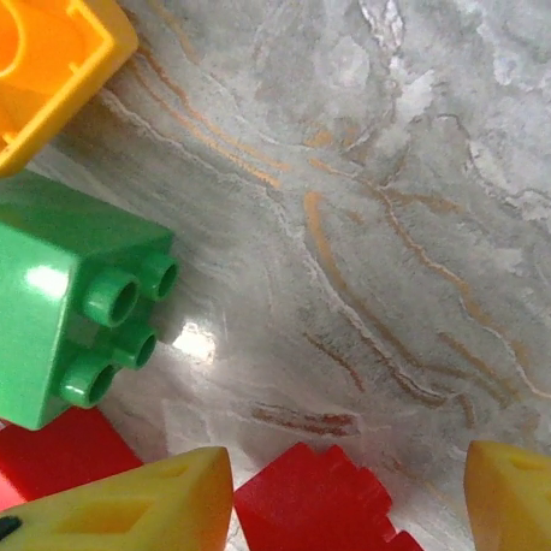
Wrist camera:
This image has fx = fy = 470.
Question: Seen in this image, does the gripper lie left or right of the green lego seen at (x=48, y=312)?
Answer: right

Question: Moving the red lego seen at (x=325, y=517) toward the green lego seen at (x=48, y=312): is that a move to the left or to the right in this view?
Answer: left

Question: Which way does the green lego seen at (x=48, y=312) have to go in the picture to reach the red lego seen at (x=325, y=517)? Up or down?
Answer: down

